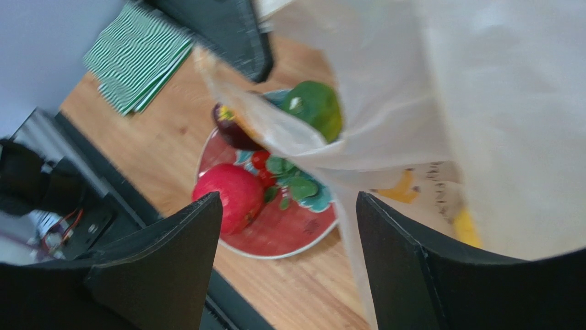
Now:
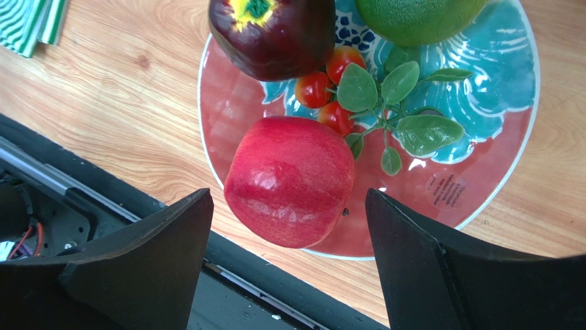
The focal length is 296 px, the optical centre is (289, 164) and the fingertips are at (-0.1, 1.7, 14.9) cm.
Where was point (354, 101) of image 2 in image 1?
[274, 167]
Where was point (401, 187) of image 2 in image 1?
[290, 221]
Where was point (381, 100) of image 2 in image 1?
[285, 167]
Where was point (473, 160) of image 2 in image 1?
[327, 211]
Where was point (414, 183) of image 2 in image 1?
[297, 220]
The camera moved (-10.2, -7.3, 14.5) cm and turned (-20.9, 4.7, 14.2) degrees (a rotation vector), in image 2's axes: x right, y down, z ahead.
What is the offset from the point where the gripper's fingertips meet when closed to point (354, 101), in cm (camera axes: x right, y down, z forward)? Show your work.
Match in image 1: (274, 167)
Lens distortion: small
With the camera's turn undone = (274, 167) rotated by (20.9, -4.7, -14.2) degrees = (235, 62)
Shift in x = 235 - 354 = -119 px
Pixels from centre = 235 - 289 = -54 px
Depth = (focal length × move right - pixels from centre × move ahead) / shift = (296 × (-10.2) - (-54) × 14.5) / (-119) = (-3019.2 - (-783)) / (-119) = -2236.2 / (-119) = 18.8 cm
Right of the camera = (x - centre x) × depth / focal length = (354 - 289) × 18.8 / 296 = 4.1 cm
Down from the camera = (y - centre y) × depth / focal length = (101 - 164) × 18.8 / 296 = -4.0 cm
Offset = (right, down, depth) - fingertips = (4.1, -4.0, 18.8) - (-0.1, 1.7, 14.9) = (4.2, -5.7, 3.9) cm
Between the fingers? no
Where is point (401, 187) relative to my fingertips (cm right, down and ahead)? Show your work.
Match in image 1: (290, 221)
Lens distortion: small
With the camera's turn undone = (290, 221) rotated by (20.9, -4.7, -14.2) degrees = (266, 114)
Shift in x = 266 - 401 = -135 px
Pixels from centre = 266 - 289 = -23 px
Depth = (focal length × move right - pixels from centre × move ahead) / shift = (296 × (-10.2) - (-23) × 14.5) / (-135) = (-3019.2 - (-333.5)) / (-135) = -2685.7 / (-135) = 19.9 cm
Right of the camera = (x - centre x) × depth / focal length = (401 - 289) × 19.9 / 296 = 7.5 cm
Down from the camera = (y - centre y) × depth / focal length = (187 - 164) × 19.9 / 296 = 1.5 cm
Offset = (right, down, depth) - fingertips = (7.5, 1.5, 19.9) - (-0.1, 1.7, 14.9) = (7.6, -0.2, 5.0) cm
Between the fingers? no
